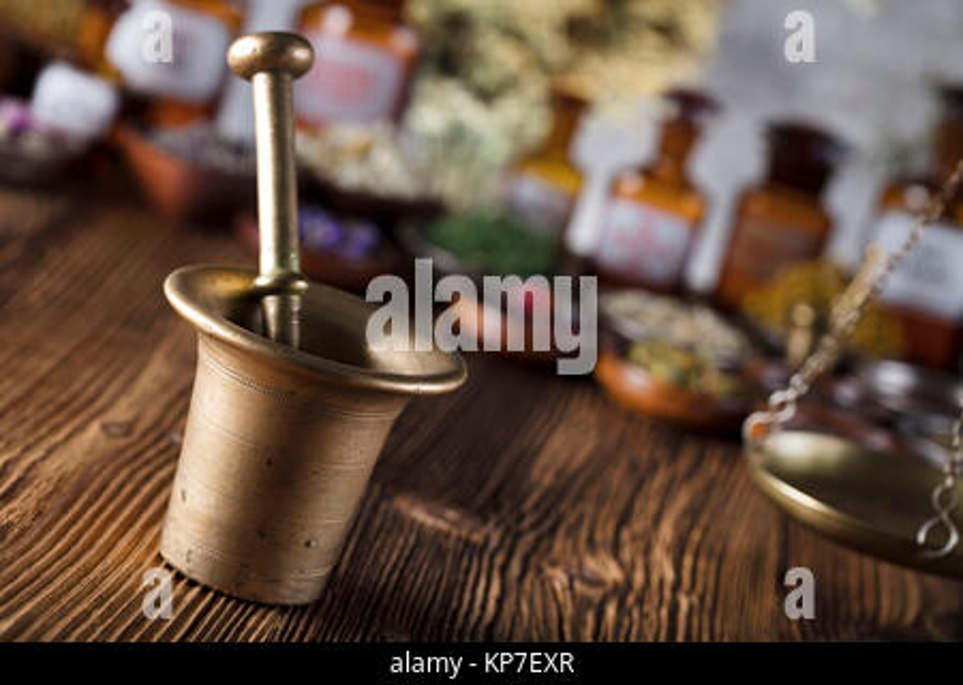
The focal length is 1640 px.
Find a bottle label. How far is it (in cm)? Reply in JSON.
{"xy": [349, 80], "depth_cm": 101.8}
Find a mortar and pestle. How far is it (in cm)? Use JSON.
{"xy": [281, 388], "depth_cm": 52.7}
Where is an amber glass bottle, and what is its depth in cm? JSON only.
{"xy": [658, 206], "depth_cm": 100.4}
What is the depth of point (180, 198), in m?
0.874
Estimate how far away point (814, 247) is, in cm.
103.5
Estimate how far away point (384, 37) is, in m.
1.011
